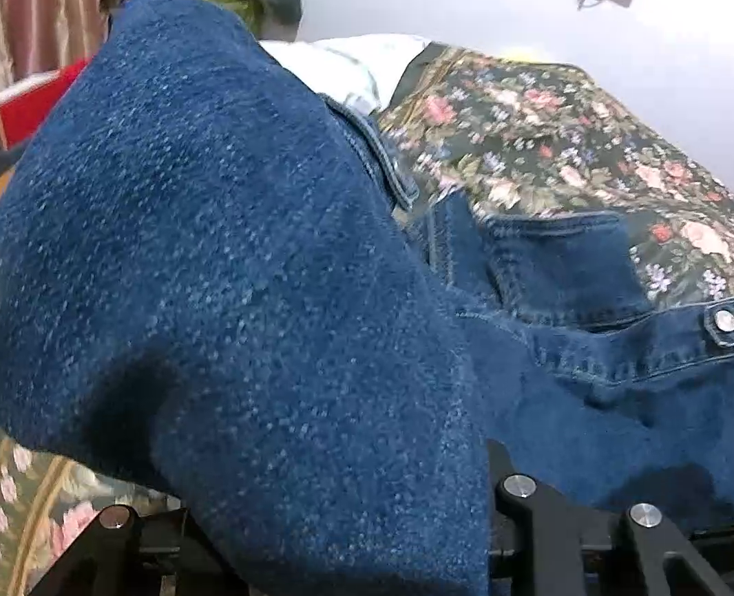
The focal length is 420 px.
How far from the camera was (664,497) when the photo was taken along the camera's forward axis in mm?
162

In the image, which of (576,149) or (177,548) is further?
(576,149)

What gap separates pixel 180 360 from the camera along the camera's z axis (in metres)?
0.052

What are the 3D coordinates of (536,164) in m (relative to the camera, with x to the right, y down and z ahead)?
(0.207, -0.166, 0.475)

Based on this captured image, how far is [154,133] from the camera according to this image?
0.051 m

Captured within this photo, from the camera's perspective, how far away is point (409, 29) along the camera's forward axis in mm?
1251

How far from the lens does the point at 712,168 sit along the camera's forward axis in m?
1.092

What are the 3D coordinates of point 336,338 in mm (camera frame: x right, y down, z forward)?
(-4, 6, 62)

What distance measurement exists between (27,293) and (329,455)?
0.163 ft

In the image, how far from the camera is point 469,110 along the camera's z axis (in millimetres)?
503

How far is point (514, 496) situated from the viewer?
0.076m

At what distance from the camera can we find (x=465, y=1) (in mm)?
1122

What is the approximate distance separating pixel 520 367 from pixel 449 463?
16.0 cm

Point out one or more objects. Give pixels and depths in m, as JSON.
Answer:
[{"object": "floral bedspread", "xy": [572, 146], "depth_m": 0.512}]

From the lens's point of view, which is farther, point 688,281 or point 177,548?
point 688,281

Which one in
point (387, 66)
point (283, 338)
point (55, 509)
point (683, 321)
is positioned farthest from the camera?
point (387, 66)

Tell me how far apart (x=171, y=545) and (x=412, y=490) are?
0.051 metres

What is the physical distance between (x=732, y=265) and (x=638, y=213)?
0.361 feet
